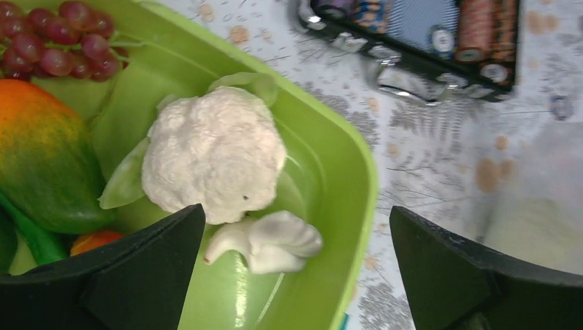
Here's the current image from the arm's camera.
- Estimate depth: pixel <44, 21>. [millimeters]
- It's roughly 231 millimeters from the lens.
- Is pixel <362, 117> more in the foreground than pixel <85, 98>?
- nope
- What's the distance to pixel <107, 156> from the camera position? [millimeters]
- 272 millimeters or so.
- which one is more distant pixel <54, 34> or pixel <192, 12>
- Pixel <192, 12> lies farther out.
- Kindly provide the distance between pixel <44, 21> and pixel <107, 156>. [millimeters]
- It comes to 105 millimeters.
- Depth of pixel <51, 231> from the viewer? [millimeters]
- Roughly 240 millimeters from the viewpoint.
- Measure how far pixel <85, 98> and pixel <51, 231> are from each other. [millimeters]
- Best guess: 112 millimeters.
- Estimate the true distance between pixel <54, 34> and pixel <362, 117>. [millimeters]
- approx 284 millimeters
